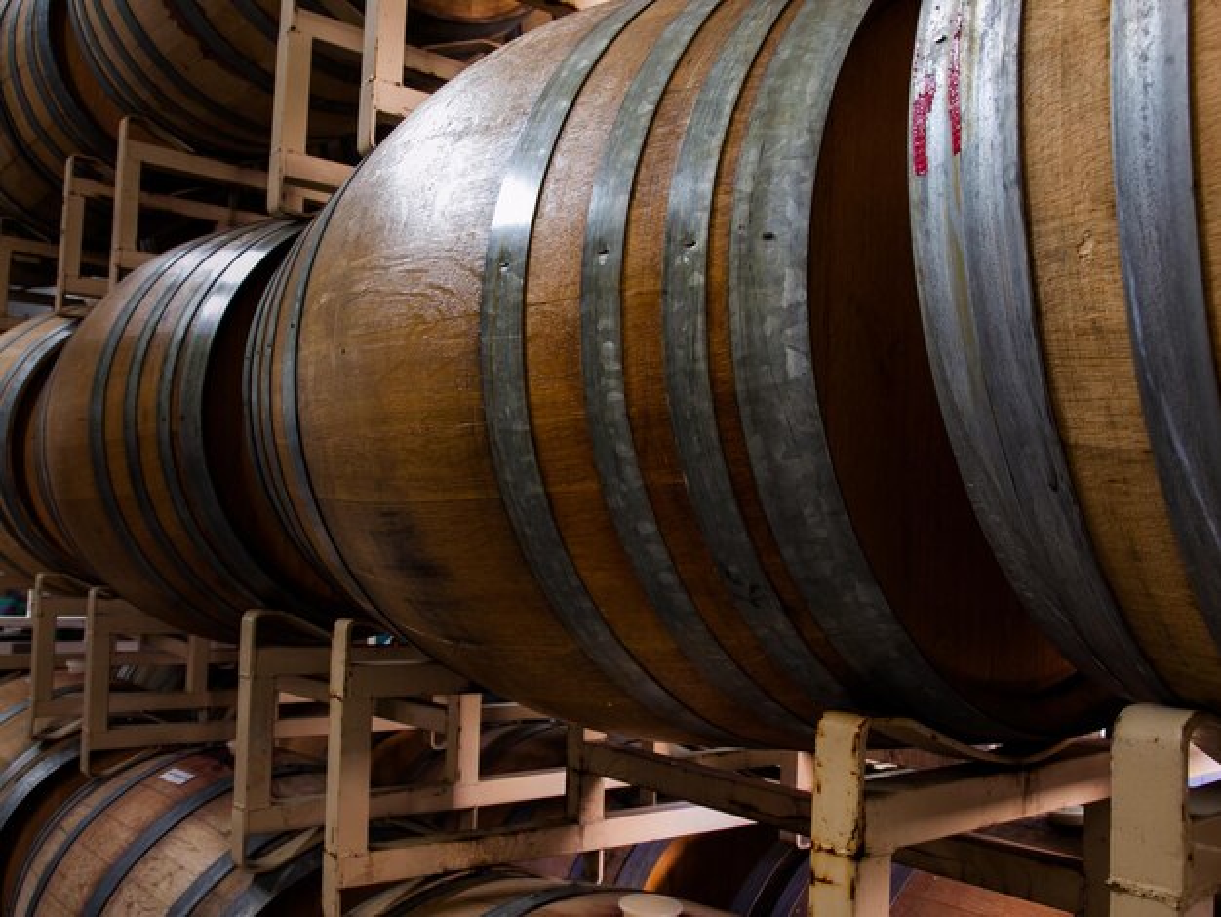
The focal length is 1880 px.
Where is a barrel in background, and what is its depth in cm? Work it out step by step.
Pixel: (174, 441)
Edges: (158, 258), (194, 633)
Apparent size = sqrt((194 - 158)^2 + (633 - 258)^2) = 377 px
Real size: about 66.0 cm
Distance = focal length * real size / apparent size = 1880 * 66.0 / 377 = 329.1 cm
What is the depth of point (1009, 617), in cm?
213.4
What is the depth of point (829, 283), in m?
2.047
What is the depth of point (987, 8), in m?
1.881
